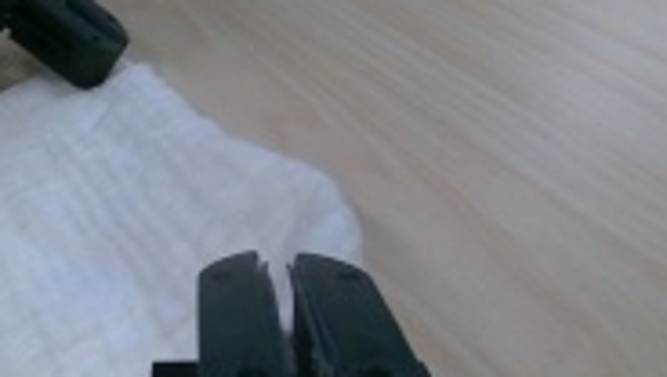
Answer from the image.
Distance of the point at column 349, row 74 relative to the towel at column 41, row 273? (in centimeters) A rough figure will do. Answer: Around 14cm
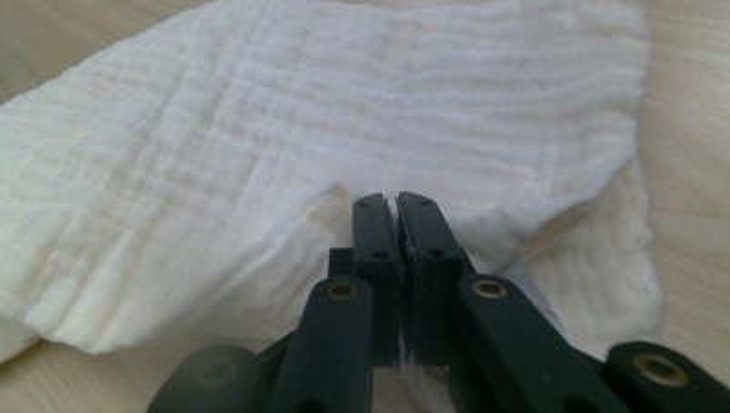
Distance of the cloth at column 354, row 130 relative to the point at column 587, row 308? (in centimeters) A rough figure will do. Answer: Around 9cm
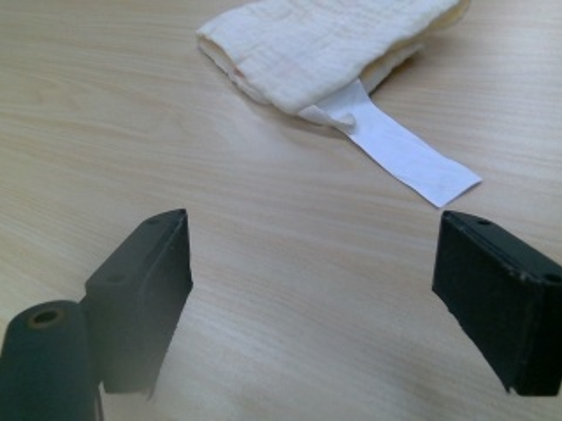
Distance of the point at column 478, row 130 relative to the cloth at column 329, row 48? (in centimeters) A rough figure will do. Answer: Around 10cm
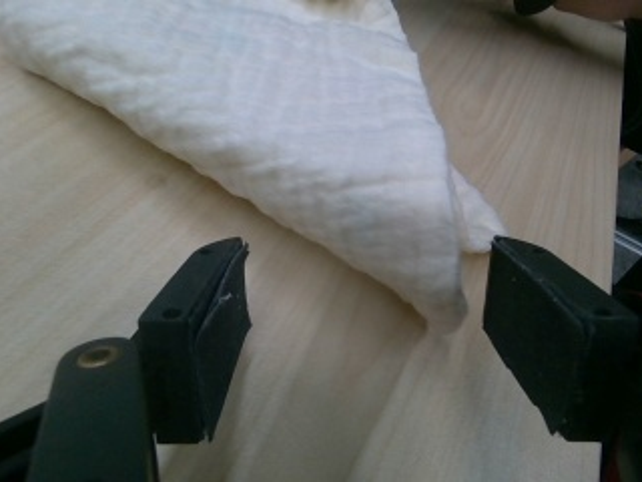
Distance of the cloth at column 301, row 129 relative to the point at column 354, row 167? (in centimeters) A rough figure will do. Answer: Around 2cm
